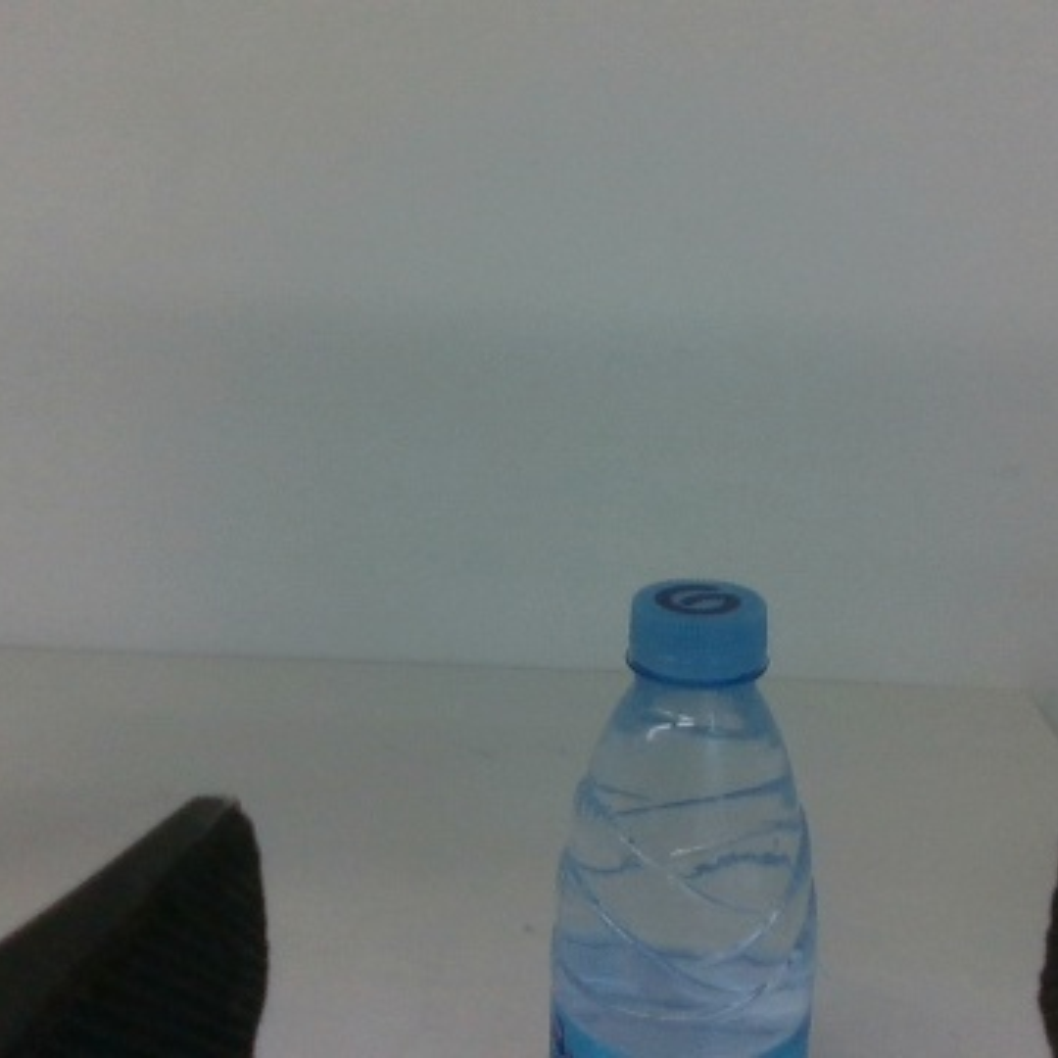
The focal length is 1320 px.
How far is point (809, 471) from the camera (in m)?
0.618
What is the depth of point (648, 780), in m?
0.304
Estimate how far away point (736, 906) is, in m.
0.299
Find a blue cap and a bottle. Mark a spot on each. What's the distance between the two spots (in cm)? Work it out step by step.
Blue cap: pixel (697, 618), depth: about 29.8 cm
Bottle: pixel (686, 938), depth: about 29.8 cm
Gap in the image plane: about 7.2 cm
Depth gap = 29.8 - 29.8 = 0.0 cm
Distance = sqrt(gap in the image plane^2 + depth gap^2) = sqrt(7.2^2 + 0.0^2) = 7.2 cm
